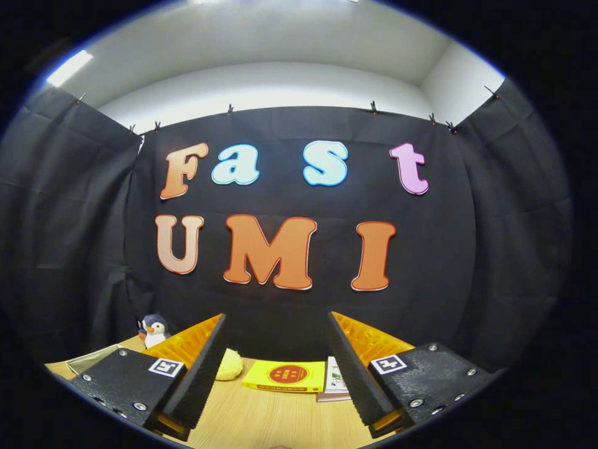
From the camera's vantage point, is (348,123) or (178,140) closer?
(348,123)

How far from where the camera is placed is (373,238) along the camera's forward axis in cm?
75.3

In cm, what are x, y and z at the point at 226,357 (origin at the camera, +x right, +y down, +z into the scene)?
(-22.3, 49.6, 49.9)

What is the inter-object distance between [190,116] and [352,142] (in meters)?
1.159

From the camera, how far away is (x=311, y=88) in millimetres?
1098

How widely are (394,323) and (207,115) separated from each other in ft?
5.696

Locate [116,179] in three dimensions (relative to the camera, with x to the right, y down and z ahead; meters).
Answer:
(-1.087, -0.338, 0.843)

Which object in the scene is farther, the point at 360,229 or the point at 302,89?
the point at 302,89

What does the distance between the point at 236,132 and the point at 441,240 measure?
1.123 metres

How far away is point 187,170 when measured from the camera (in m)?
0.907

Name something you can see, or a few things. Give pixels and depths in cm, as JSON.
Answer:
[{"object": "white booklet", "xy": [334, 379], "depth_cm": 45.6}, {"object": "penguin plush", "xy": [154, 330], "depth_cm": 50.9}, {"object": "yellow book", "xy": [286, 376], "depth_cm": 48.9}]

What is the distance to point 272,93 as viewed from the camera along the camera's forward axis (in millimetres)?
1108

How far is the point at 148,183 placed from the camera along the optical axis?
36.86 inches

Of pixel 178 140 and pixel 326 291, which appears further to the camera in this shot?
pixel 178 140

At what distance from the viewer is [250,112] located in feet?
3.072

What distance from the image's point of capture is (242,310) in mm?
764

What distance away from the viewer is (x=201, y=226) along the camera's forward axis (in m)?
0.838

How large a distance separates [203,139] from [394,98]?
54.38 inches
